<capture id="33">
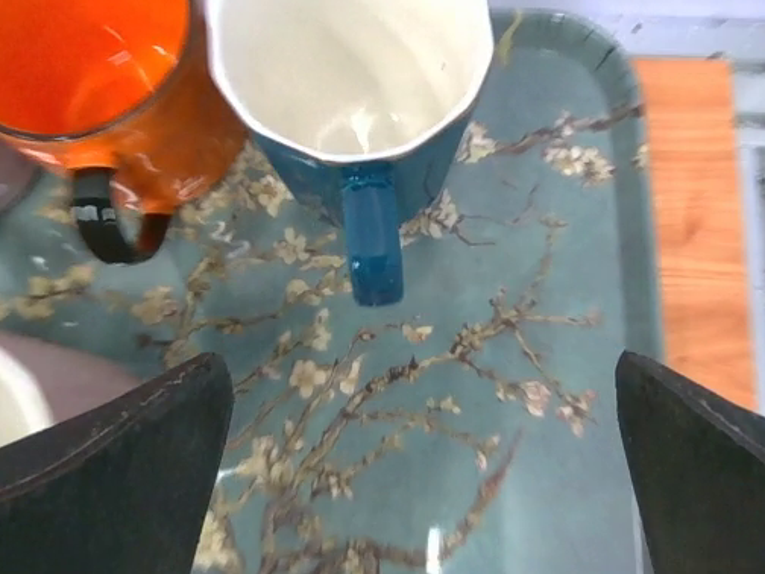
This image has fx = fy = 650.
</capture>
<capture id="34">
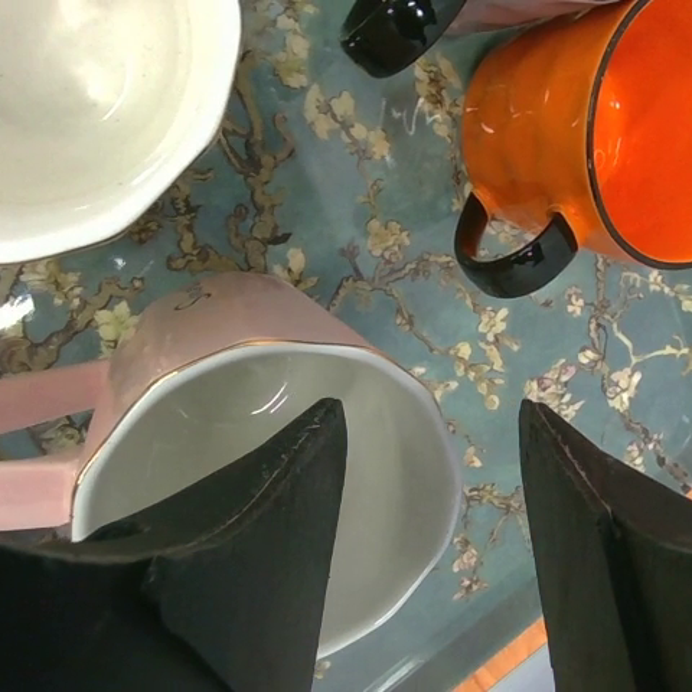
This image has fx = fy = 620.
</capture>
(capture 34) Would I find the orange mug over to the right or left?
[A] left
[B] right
[B]
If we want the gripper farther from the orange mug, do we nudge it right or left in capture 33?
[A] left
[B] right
[B]
